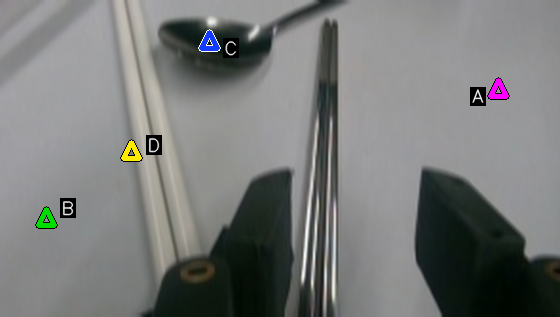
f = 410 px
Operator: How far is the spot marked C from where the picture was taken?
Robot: 0.174 m.
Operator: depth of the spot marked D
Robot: 0.154 m.
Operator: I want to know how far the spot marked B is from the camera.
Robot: 0.138 m.
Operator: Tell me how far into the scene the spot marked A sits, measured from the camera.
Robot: 0.193 m.
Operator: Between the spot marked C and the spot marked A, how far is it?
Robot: 0.137 m.
